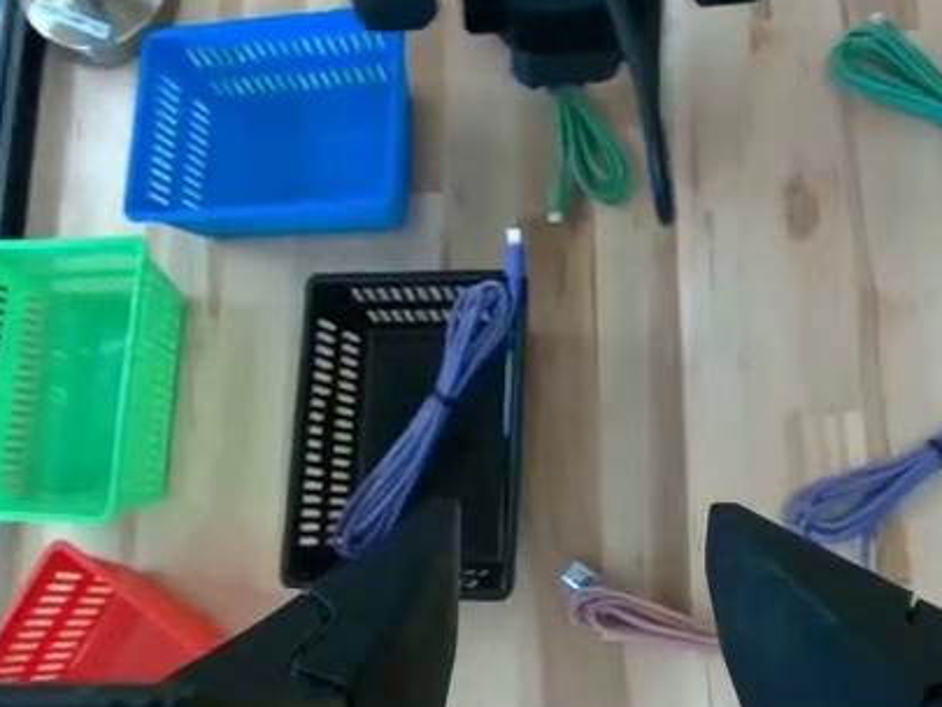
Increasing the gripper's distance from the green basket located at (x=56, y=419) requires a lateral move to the right.
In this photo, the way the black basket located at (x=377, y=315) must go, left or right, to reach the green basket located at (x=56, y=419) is left.
